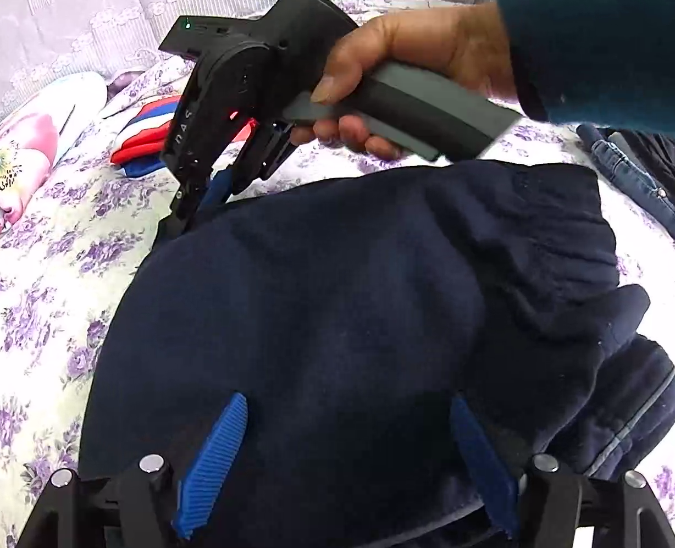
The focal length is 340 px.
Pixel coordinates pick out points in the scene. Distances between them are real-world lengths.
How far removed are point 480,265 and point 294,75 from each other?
12.1cm

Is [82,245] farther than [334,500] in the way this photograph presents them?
Yes

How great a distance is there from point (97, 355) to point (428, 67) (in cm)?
24.0

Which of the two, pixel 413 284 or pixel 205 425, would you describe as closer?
pixel 205 425

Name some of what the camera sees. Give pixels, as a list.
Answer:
- pants (331, 301)
- teal sleeve (656, 59)
- bedspread (12, 334)

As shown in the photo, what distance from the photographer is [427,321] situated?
121 mm

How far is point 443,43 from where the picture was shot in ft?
0.367

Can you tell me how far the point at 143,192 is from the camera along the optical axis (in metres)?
0.289

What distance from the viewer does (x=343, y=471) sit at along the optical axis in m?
0.099

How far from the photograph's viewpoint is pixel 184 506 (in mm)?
57

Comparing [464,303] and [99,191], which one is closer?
[464,303]

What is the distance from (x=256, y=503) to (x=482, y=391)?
0.294 feet

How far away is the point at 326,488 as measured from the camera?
0.315ft

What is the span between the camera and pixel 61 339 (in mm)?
177

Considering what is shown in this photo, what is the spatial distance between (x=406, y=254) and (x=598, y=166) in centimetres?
36.0

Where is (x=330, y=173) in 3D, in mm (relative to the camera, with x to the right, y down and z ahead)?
(-6, -87, 281)

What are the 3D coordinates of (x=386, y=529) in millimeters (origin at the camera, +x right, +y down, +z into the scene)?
(16, 84, 87)

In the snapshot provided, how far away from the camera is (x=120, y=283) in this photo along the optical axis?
210 mm
